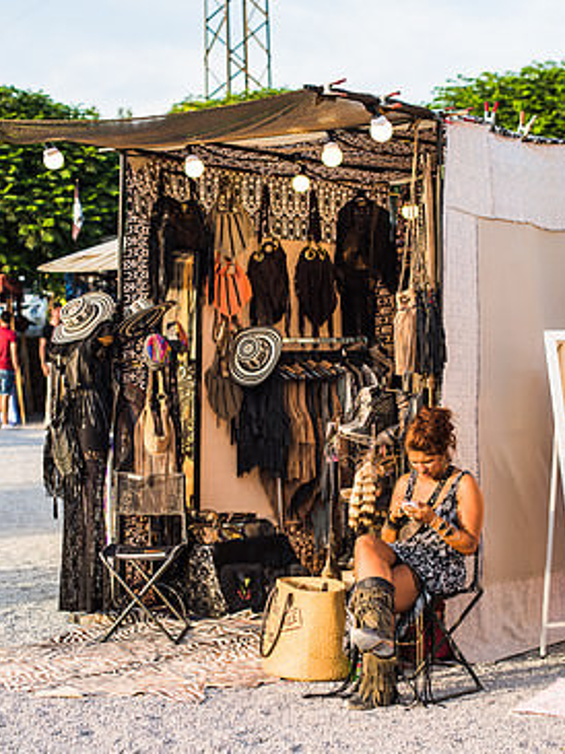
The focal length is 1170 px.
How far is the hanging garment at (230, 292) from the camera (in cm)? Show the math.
Endpoints: (232, 259), (230, 320)
Real span ≈ 35.2 cm
Span in the image = sqrt((232 - 230)^2 + (320 - 259)^2) = 61 px
Depth = focal length * real span / span in the image = 1170 * 35.2 / 61 = 675.1 cm
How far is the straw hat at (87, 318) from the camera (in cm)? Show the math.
Endpoints: (51, 338), (116, 305)
Real span ≈ 38.2 cm
Span in the image = sqrt((116 - 51)^2 + (338 - 305)^2) = 73 px
Depth = focal length * real span / span in the image = 1170 * 38.2 / 73 = 612.2 cm
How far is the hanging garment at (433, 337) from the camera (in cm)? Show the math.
Endpoints: (430, 288), (430, 375)
Real span ≈ 38.2 cm
Span in the image = 375 - 288 = 87 px
Depth = focal length * real span / span in the image = 1170 * 38.2 / 87 = 513.7 cm
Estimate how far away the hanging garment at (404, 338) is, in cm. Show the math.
Endpoints: (405, 290), (404, 376)
Real span ≈ 38.6 cm
Span in the image = sqrt((405 - 404)^2 + (376 - 290)^2) = 86 px
Depth = focal length * real span / span in the image = 1170 * 38.6 / 86 = 525.1 cm
